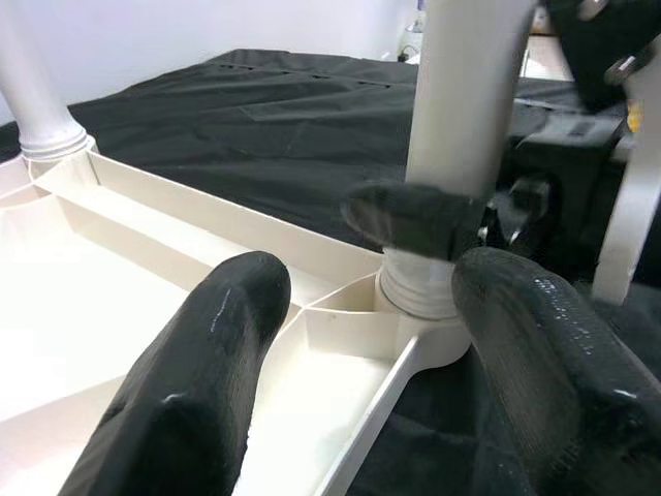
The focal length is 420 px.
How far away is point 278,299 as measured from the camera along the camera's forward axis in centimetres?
9.4

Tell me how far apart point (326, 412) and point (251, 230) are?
0.137 meters

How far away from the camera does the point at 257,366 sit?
3.13 inches

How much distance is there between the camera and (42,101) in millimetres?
377

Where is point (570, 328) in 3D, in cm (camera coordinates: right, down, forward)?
(3.6, 1.2, 6.3)

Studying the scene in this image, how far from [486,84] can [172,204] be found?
260 mm

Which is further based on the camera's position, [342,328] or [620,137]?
[342,328]

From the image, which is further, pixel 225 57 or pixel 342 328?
pixel 225 57

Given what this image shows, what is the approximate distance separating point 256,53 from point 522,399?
91.6 centimetres

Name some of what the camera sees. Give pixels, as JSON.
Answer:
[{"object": "corner socket", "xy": [439, 346]}]

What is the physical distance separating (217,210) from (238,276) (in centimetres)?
22.3

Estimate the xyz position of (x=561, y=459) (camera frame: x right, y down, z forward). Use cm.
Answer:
(3.3, 3.1, 6.1)

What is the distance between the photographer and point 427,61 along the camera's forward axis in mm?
148

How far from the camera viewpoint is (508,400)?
0.241ft

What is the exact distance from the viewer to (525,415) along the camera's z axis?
0.068 meters

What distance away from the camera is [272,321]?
0.296 feet

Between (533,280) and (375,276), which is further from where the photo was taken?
(375,276)

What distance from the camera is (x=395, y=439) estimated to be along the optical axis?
7.52 inches
